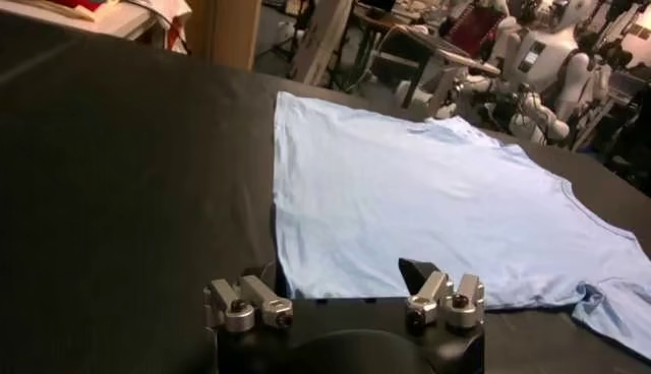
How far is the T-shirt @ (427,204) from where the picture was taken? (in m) 0.440
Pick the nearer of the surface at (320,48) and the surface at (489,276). surface at (489,276)
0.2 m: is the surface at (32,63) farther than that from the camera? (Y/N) Y
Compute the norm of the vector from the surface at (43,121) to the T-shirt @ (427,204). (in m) 0.458
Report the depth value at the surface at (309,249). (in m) 0.320
